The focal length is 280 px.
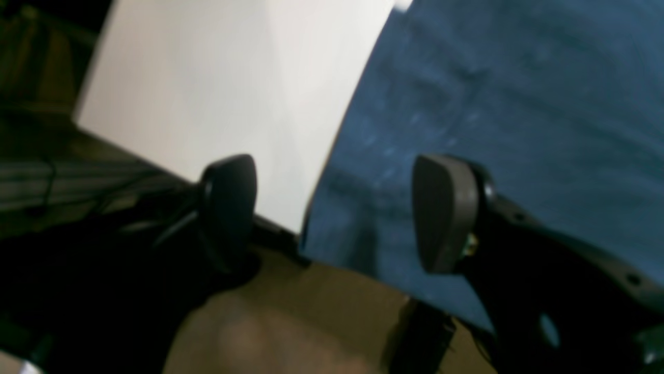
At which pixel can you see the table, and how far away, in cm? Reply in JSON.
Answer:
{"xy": [234, 89], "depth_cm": 18.4}

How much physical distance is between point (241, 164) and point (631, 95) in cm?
21.8

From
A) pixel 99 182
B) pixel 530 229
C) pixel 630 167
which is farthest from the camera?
pixel 99 182

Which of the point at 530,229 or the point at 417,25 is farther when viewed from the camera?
the point at 417,25

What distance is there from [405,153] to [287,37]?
10.5 centimetres

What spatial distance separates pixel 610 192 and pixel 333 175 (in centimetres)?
16.3

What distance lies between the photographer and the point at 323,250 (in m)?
0.18

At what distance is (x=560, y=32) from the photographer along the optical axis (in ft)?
0.53

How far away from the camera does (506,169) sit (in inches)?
6.63

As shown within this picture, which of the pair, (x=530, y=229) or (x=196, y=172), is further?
(x=196, y=172)

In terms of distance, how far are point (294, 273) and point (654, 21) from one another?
962 millimetres

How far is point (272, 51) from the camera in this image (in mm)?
179

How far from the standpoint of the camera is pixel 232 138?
186 mm

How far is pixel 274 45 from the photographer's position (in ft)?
0.59

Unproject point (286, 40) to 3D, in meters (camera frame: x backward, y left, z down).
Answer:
(-0.178, 0.033, -0.094)

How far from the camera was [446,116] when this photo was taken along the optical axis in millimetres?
170

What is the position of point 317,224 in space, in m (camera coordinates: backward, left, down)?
(-0.179, 0.013, 0.022)

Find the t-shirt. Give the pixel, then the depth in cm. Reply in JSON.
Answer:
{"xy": [519, 104], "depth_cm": 16.6}

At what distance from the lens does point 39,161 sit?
0.51 meters
